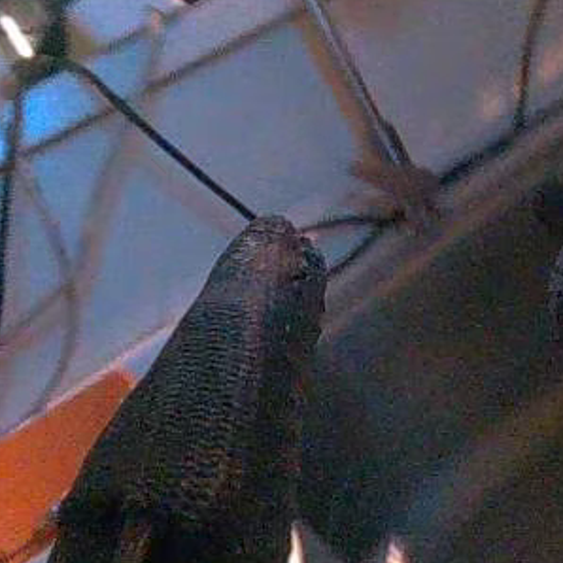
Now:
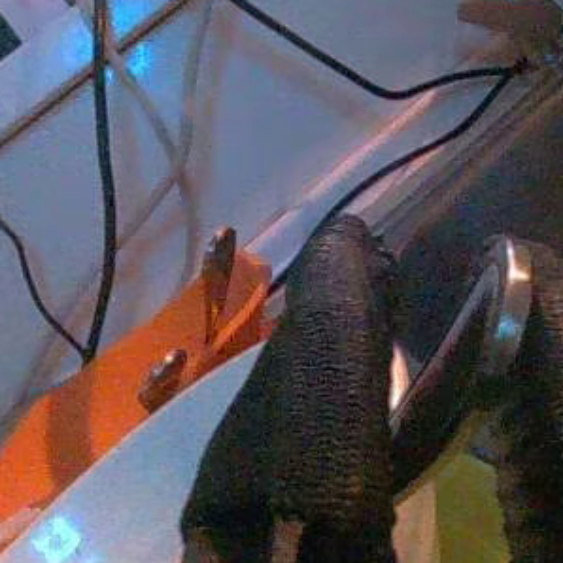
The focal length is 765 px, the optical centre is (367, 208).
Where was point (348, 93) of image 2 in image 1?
[238, 223]
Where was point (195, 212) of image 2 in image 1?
[76, 320]
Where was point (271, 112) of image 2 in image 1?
[163, 232]
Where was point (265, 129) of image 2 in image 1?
[156, 247]
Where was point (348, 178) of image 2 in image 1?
hidden
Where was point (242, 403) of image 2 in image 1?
on the gripper
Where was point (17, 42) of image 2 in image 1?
out of view
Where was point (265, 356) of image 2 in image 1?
on the gripper
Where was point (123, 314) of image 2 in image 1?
out of view
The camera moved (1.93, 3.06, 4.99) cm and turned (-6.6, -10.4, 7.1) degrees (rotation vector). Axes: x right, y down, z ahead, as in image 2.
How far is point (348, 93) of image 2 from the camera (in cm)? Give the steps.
Match in image 1: (238, 223)
Lens distortion: small
With the camera's turn undone = (238, 223) rotated by (6.6, 10.4, -7.1) degrees = (375, 142)
Shift in y = 142 - 93 = 49 px
Pixels from centre = 142 - 208 = -66 px
Depth = (focal length * move down - pixels from centre * move ahead) / shift = (765 * 3.06 - (-66) * 4.99) / 49 = (2340.9 - (-329.34)) / 49 = 2670.24 / 49 = 54.5 cm
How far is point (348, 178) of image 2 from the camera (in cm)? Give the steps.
Match in image 1: hidden, so can't triangulate
Depth: about 54.4 cm
